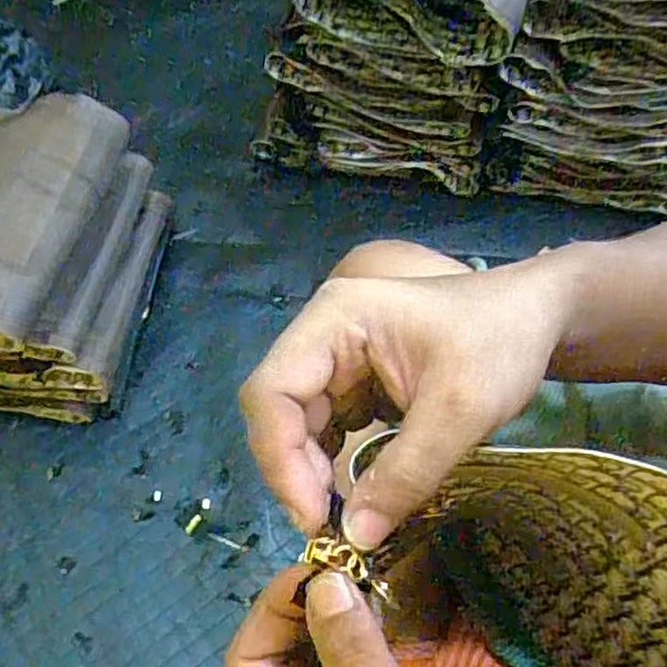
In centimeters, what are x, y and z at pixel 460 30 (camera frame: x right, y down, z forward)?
(12.2, -29.2, 64.6)

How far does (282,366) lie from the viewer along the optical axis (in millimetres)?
213

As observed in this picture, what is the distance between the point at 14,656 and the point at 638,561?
49.6 centimetres

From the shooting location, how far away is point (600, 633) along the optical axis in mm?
332

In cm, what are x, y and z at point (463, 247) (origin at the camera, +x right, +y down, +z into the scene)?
(17.0, -11.3, 87.4)

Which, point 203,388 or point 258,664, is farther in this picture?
point 203,388

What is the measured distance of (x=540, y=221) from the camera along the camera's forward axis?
83.4 centimetres

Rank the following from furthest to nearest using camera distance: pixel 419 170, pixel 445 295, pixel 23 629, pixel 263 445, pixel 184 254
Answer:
1. pixel 419 170
2. pixel 184 254
3. pixel 23 629
4. pixel 445 295
5. pixel 263 445

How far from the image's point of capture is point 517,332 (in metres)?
0.240

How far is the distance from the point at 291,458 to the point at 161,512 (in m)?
0.429

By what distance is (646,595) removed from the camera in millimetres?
279

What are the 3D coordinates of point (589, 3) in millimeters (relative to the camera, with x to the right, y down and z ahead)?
(242, -312, 634)

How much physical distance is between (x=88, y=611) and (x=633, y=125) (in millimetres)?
698

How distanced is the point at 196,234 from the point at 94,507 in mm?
311

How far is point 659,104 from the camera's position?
2.269 ft

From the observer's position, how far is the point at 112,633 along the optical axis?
0.552 metres

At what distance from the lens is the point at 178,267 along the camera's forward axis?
70.9cm

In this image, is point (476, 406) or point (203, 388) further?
point (203, 388)

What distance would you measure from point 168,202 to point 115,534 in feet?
1.161

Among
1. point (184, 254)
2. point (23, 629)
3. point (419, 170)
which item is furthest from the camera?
point (419, 170)

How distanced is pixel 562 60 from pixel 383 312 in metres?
0.570

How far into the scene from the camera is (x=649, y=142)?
0.691 meters

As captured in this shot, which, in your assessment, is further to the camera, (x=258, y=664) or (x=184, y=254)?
(x=184, y=254)
